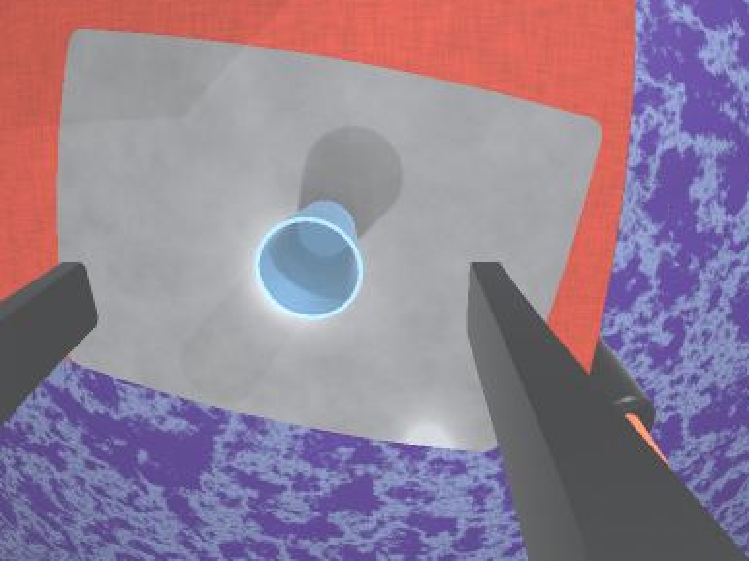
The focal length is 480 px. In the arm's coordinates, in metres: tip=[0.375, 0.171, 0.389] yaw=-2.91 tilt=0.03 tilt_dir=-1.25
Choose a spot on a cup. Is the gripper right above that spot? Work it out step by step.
Cup: pixel (311, 263)
Spot straight below the gripper: (352, 145)
Error right in the image ~ -0.037 m
Error up in the image ~ -0.094 m
Image right, in the arm's axes = (cos(yaw), sin(yaw)) = (cos(-2.91), sin(-2.91)) = (-0.973, -0.230)
Image up, in the arm's axes = (-sin(yaw), cos(yaw)) = (0.230, -0.973)
Move = error right * image right + error up * image up = -0.037 * (-0.973, -0.230) + (-0.094) * (0.230, -0.973) = (0.014, 0.100) m
New position = tip + move = (0.375, 0.171) + (0.014, 0.100) = (0.389, 0.271) m
Length of the move = sqrt(0.014**2 + 0.100**2) = 0.101 m
Lined up (within 0.02 m)? 0.101 >= 0.02, so no
